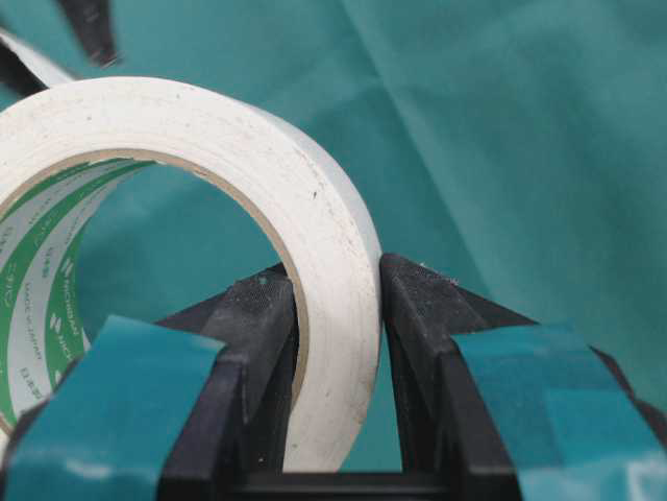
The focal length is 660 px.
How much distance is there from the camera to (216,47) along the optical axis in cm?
40.7

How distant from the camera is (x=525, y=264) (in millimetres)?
360

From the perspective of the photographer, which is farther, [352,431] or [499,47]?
[499,47]

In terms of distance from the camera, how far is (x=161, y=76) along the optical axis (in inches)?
16.25

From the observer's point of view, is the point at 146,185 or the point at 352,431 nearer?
the point at 352,431

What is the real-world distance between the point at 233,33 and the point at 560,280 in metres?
0.240

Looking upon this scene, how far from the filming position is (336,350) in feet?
0.437

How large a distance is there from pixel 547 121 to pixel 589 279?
0.088m

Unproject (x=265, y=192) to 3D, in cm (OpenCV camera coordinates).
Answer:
(-1.1, -1.0, 12.8)

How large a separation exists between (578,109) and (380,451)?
0.216m

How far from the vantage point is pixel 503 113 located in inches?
14.46

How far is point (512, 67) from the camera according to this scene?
1.206ft

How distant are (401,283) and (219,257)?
28.1 cm

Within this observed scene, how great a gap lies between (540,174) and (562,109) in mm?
38

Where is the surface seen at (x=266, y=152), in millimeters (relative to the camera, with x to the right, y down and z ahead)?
(-10, -18, 126)

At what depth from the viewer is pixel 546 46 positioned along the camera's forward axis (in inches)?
14.35

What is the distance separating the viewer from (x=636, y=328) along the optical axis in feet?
1.136

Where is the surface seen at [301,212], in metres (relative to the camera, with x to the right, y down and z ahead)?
(-0.004, -0.007, 0.128)

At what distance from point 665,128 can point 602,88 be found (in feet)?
0.127

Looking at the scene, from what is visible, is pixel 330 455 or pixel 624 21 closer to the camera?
pixel 330 455

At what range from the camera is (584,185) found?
14.01 inches
